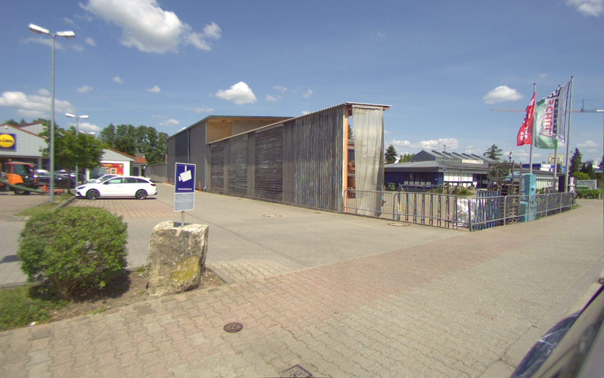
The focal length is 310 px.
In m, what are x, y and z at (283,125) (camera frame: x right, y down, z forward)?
(-0.86, -3.55, 19.22)

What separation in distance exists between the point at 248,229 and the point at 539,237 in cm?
803

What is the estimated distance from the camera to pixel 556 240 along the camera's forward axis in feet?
26.8

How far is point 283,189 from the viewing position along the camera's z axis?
1935 centimetres

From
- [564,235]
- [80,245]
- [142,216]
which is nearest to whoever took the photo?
[80,245]

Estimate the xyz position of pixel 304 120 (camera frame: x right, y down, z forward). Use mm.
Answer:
(342, -3446, 17305)

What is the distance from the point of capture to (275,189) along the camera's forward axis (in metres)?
20.3

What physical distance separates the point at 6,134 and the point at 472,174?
2644 inches

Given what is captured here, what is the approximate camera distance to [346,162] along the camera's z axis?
48.4 feet

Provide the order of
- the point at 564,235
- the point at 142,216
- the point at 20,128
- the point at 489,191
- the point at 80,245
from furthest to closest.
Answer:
the point at 20,128 > the point at 489,191 > the point at 142,216 > the point at 564,235 > the point at 80,245

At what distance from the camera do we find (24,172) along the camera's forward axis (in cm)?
2178

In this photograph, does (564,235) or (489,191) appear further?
(489,191)

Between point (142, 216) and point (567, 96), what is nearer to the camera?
point (142, 216)

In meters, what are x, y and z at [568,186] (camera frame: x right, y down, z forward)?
(17.34, 0.10, 20.03)

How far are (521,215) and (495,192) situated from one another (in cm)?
268

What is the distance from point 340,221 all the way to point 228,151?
60.9 feet

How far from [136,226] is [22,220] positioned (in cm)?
350

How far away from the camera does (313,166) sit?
16580 millimetres

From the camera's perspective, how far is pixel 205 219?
37.1ft

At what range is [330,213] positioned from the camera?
45.9ft

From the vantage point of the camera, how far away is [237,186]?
26.0 metres

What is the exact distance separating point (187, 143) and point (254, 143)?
19.8 meters
